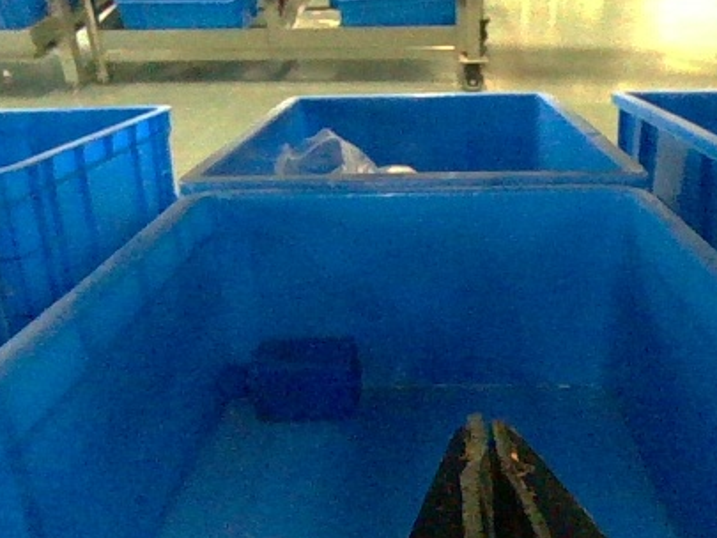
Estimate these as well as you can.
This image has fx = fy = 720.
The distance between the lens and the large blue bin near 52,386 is 30.2 cm.
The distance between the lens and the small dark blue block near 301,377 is 49.8 cm.
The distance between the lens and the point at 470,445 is 9.4 cm.
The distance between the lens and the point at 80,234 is 74.4 cm.
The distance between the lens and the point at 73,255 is 72.6 cm.
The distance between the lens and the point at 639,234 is 44.4 cm.
